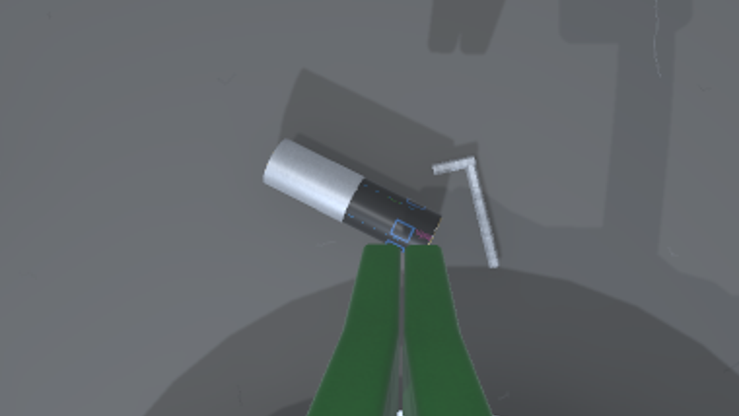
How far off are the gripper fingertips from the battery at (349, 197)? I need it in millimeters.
About 41 mm.

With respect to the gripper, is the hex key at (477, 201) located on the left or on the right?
Right.

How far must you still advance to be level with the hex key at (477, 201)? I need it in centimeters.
About 4.7 cm.

